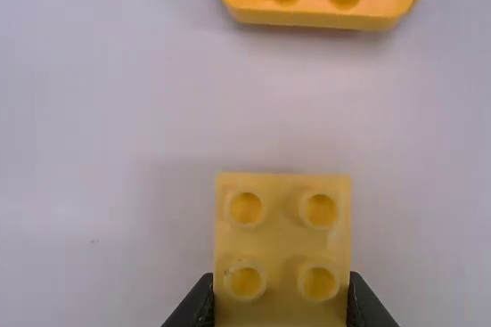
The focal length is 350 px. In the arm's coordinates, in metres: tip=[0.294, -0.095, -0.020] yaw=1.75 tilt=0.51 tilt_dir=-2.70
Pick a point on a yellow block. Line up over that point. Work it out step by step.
Yellow block: pixel (282, 258)
Going straight down, the gripper lands at: (274, 293)
Gap right in the picture: about 0.003 m
Gap up in the picture: about 0.013 m
Picture right, in the arm's axes = (cos(yaw), sin(yaw)) = (cos(1.75), sin(1.75)) = (-0.178, 0.984)
Picture up, in the arm's axes = (-sin(yaw), cos(yaw)) = (-0.984, -0.178)
Move = gap right * picture right + gap up * picture up = 0.003 * (-0.178, 0.984) + 0.013 * (-0.984, -0.178) = (-0.013, 0.001) m
New position = tip + move = (0.294, -0.095) + (-0.013, 0.001) = (0.281, -0.094) m
Distance to move = sqrt((-0.013)^2 + 0.001^2) = 0.013 m
Lined up to begin with (within 0.02 m)? 0.013 < 0.02, so yes
